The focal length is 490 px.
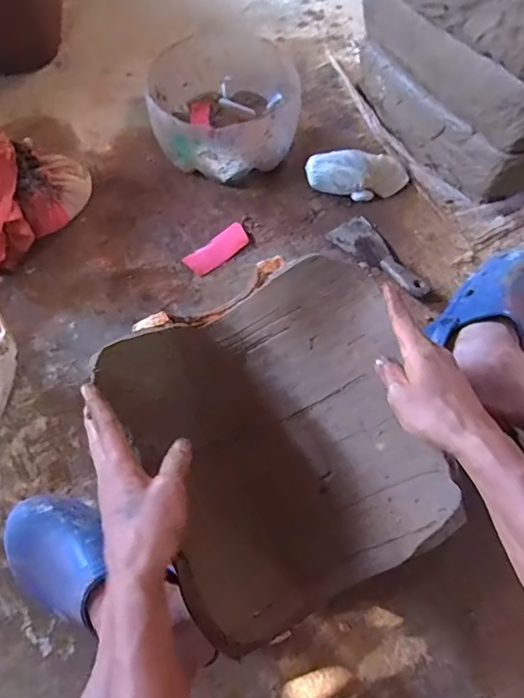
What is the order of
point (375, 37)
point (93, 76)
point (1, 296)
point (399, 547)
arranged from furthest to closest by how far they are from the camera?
point (93, 76) > point (375, 37) > point (1, 296) > point (399, 547)

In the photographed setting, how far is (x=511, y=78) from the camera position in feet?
1.983

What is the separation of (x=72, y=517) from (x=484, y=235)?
0.692 m

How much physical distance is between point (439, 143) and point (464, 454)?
0.565m

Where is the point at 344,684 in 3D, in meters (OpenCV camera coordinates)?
(0.085, 0.344, 0.499)

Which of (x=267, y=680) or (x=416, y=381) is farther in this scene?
(x=267, y=680)

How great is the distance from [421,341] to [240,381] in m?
0.209

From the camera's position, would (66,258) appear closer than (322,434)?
No

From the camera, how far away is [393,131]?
2.810 ft

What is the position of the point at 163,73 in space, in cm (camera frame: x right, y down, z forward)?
(-16.6, -46.5, 82.3)

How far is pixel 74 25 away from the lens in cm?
100.8

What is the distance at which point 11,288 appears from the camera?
718 mm

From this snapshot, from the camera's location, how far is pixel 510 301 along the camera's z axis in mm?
593

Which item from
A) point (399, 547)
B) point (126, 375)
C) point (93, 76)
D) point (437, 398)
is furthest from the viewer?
point (93, 76)

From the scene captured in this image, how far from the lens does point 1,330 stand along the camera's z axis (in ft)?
1.786

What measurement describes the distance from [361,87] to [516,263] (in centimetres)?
48.6

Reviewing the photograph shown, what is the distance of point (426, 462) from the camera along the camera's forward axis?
46.8 centimetres

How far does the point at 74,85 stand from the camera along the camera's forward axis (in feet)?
3.074

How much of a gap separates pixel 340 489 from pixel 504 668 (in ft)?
0.809

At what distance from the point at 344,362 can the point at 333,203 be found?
37.0 cm

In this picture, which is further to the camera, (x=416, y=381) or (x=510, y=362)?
(x=510, y=362)

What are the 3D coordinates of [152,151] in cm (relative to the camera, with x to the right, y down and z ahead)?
(-19.0, -34.4, 84.7)

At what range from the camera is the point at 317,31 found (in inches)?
40.27
